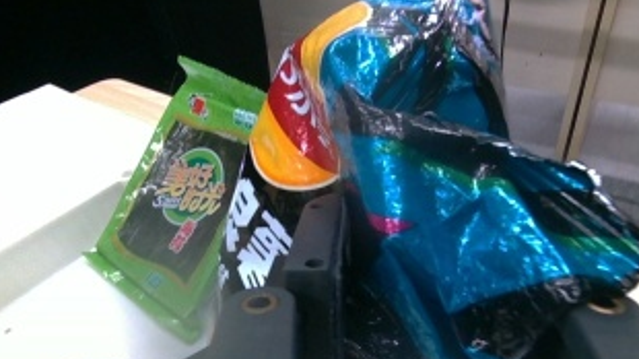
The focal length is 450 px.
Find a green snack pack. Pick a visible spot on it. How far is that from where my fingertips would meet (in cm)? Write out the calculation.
Where the fingertips would meet: pixel (399, 237), depth ~ 11.2 cm
Green snack pack: pixel (153, 254), depth ~ 27.0 cm
Ahead = object depth - fingertip depth = 27.0 - 11.2 = 15.8 cm
Right of the fingertips ~ -13.6 cm
Down from the fingertips ~ 2.2 cm
Distance = sqrt(ahead**2 + right**2 + down**2) = sqrt(15.8**2 + (-13.6)**2 + 2.2**2) = 21.0 cm
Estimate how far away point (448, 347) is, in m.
0.083
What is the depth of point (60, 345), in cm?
25.2
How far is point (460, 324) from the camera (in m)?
0.080
